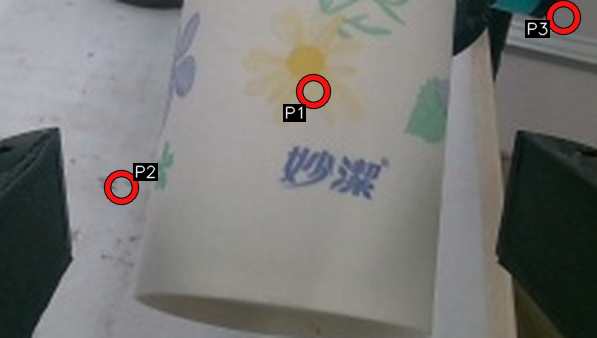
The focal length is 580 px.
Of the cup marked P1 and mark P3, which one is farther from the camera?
mark P3
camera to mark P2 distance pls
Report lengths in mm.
approximately 249 mm
